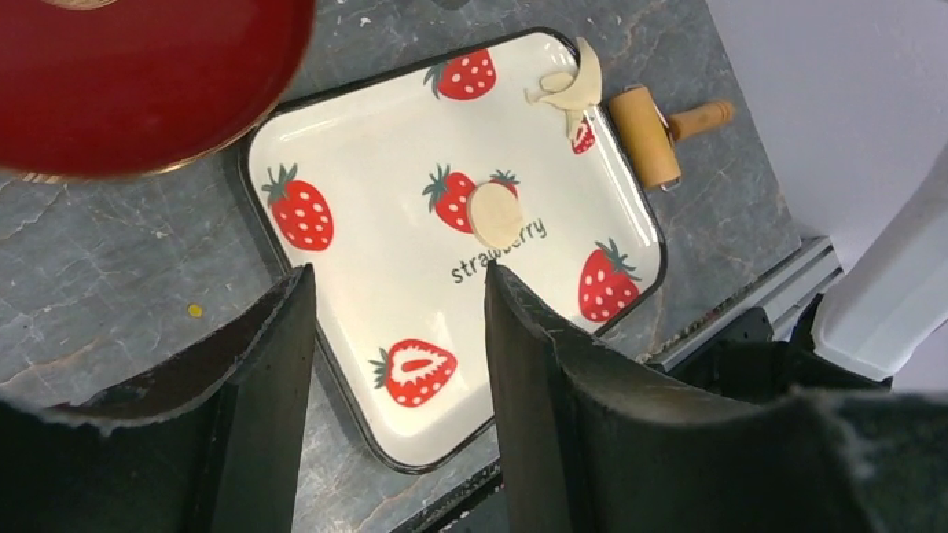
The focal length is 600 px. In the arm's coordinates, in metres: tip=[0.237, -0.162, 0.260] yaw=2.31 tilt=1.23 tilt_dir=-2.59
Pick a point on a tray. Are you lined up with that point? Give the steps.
Tray: pixel (353, 151)
Spot straight below the gripper: (211, 345)
Offset right in the image ≈ 0.087 m
Offset up in the image ≈ 0.141 m
Image right, in the arm's axes = (cos(yaw), sin(yaw)) = (cos(2.31), sin(2.31)) = (-0.674, 0.739)
Image up, in the arm's axes = (-sin(yaw), cos(yaw)) = (-0.739, -0.674)
Move = offset right · image right + offset up · image up = 0.087 · (-0.674, 0.739) + 0.141 · (-0.739, -0.674) = (-0.163, -0.031) m
New position = tip + move = (0.237, -0.162) + (-0.163, -0.031) = (0.074, -0.193) m
Distance to move = √((-0.163)² + (-0.031)²) = 0.166 m
Lined up (within 0.02 m)? 0.166 ≥ 0.02, so no
